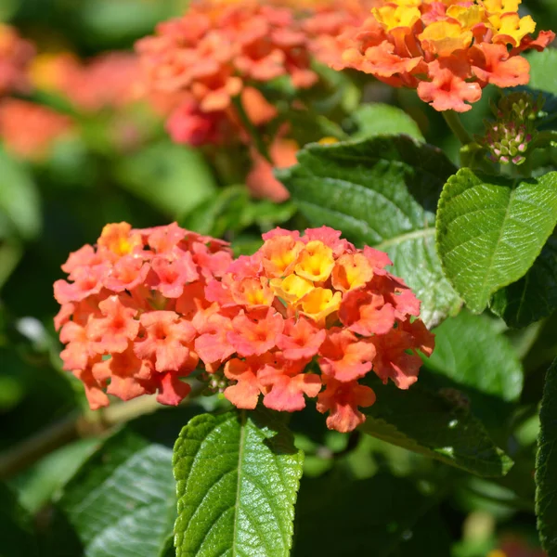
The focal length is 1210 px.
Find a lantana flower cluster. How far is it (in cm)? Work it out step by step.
Pixel: (239, 320)
Edges: (60, 309), (431, 334)
Size in the image = √((431 − 60)² + (334 − 309)²) = 372 px
Real size ≈ 5.0 cm
Distance = focal length × real size / size in the image = 1210 × 5.0 / 372 = 16.3 cm
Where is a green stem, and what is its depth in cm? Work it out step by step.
Pixel: (252, 130)
Edges: (234, 97), (271, 163)
Size in the image = √((271 − 234)² + (163 − 97)²) = 76 px
Real size ≈ 1.4 cm
Distance = focal length × real size / size in the image = 1210 × 1.4 / 76 = 22.3 cm
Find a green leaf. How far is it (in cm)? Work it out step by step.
Pixel: (381, 206)
Edges: (321, 145), (459, 306)
Size in the image = √((459 − 321)² + (306 − 145)²) = 212 px
Real size ≈ 3.3 cm
Distance = focal length × real size / size in the image = 1210 × 3.3 / 212 = 18.8 cm
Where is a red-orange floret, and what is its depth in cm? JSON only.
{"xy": [166, 341], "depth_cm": 16.3}
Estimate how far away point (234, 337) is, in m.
0.157
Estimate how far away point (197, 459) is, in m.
0.165
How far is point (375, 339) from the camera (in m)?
0.159
